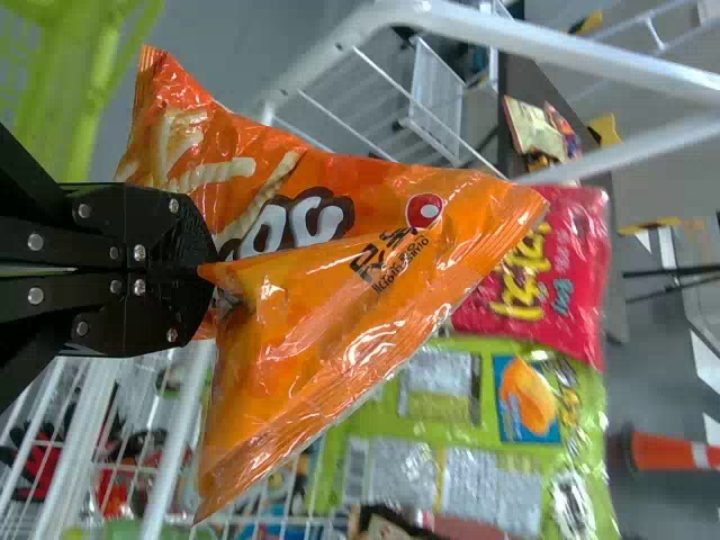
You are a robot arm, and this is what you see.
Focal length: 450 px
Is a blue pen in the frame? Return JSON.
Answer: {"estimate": false}
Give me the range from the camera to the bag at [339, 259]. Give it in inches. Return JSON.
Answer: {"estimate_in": 5.6}
